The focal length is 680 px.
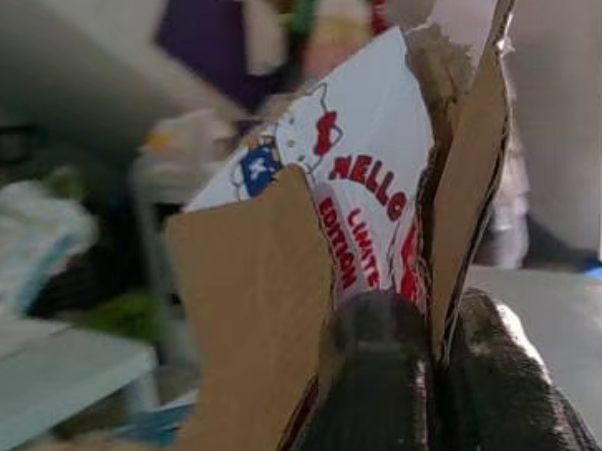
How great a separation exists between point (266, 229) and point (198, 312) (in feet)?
0.120

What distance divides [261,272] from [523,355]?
9.4cm

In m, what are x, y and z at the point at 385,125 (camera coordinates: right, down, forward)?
(0.018, -0.021, 0.142)

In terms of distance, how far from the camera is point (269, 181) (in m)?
0.175

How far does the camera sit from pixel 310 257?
0.480ft

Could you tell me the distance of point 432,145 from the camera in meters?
0.126

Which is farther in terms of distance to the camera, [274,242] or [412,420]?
[274,242]

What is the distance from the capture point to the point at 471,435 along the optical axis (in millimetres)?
65

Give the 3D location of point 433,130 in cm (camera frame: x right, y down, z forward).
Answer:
(2.6, -1.9, 13.1)

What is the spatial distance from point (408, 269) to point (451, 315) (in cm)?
2.6

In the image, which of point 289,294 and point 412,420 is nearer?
point 412,420

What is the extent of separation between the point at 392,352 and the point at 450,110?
0.068 m

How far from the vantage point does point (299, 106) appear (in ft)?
0.578

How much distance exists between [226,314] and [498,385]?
111mm

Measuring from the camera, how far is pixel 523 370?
0.071m

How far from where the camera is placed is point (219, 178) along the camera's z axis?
20.1 centimetres

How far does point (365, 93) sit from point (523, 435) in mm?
103

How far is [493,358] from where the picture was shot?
0.243 ft

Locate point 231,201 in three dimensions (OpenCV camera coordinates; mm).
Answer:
(-19, -6, 188)

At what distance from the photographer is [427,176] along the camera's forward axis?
122 mm
